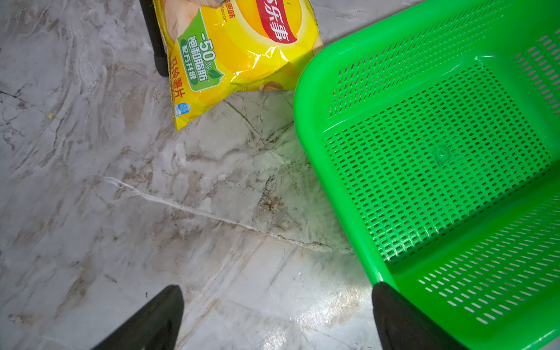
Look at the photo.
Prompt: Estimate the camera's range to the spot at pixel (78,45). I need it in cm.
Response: 27.4

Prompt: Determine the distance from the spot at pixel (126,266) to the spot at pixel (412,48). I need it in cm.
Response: 38.9

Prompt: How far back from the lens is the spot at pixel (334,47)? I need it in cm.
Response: 17.6

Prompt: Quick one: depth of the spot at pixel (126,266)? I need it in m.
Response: 0.227

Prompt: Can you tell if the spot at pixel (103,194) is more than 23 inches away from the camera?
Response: No.

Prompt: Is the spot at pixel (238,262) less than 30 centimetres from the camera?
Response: Yes.

